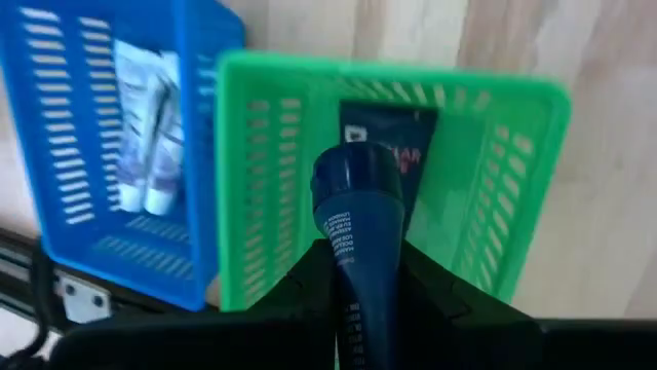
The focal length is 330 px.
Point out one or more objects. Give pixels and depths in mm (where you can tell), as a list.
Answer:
- dark blue flat packet [385, 139]
- dark blue tube [353, 180]: 88 mm

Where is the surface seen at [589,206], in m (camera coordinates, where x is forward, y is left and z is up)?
(0.156, -0.123, -0.008)

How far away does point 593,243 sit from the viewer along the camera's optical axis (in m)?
0.161

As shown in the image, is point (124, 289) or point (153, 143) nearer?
point (153, 143)

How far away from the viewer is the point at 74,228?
0.194 meters

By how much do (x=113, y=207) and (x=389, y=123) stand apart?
0.180m

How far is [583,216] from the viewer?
159 mm

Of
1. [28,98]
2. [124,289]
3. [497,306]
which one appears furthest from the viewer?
[124,289]

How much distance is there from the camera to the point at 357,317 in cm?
7.2

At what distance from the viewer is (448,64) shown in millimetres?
156

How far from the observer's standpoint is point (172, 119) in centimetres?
18.4

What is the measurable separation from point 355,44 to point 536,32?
0.264ft

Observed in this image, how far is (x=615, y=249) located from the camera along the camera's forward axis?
0.521 feet

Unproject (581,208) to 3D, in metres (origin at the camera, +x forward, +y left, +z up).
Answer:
(0.158, -0.120, -0.009)

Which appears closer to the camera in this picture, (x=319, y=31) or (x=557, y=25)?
(x=557, y=25)

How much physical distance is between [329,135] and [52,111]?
0.487ft

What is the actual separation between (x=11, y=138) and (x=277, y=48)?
0.855 ft

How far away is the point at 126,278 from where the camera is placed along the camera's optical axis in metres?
0.184
